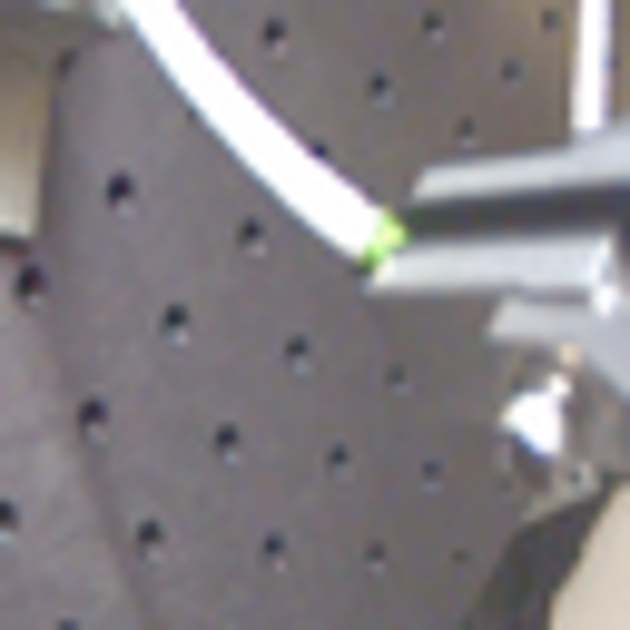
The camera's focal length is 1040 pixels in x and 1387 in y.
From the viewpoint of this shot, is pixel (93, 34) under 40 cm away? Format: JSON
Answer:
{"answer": true}
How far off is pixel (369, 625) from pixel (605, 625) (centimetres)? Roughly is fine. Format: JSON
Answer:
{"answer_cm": 118}
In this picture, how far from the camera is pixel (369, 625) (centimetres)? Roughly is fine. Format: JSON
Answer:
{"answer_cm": 27}
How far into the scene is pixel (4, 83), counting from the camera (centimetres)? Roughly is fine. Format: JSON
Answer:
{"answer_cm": 19}
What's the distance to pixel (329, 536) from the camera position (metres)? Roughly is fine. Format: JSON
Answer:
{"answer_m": 0.26}
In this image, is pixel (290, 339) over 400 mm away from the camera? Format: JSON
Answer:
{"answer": false}
